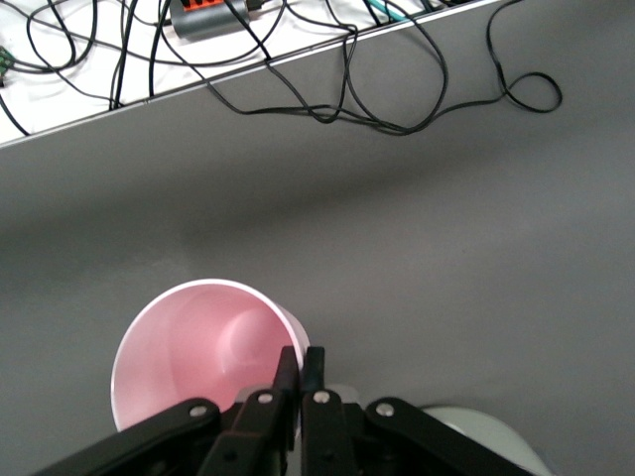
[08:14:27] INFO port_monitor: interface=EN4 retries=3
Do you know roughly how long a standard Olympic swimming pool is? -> An Olympic swimming pool is 50 metres long.
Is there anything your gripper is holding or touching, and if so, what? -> My gripper's fingers appear to be closed on the rim of a pink cup.
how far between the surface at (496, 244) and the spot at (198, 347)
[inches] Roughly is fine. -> 16 inches.
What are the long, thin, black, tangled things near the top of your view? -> They are black cables.
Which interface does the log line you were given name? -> The log line names interface EN4.
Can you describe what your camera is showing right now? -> I see a black gripper at the rim of a pink cup over a grey surface, with tangled black cables and a white surface at the top and part of a rounded white object at the lower right.
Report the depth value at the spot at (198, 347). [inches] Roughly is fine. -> 8 inches.
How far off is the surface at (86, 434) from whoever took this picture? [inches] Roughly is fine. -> 19 inches.
